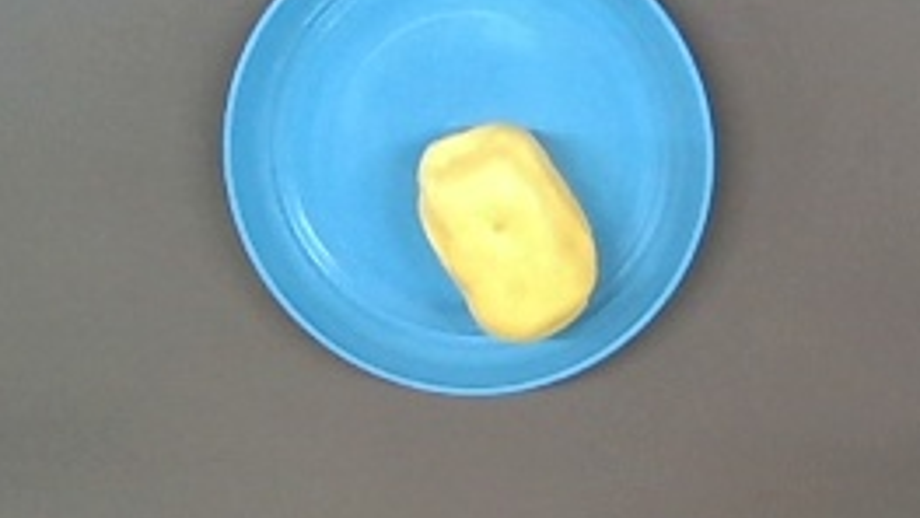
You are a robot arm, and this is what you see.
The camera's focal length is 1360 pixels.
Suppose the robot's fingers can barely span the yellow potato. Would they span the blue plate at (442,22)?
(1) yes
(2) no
(2) no
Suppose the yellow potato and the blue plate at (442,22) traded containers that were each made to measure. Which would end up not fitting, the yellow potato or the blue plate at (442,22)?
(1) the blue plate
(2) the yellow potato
(1) the blue plate
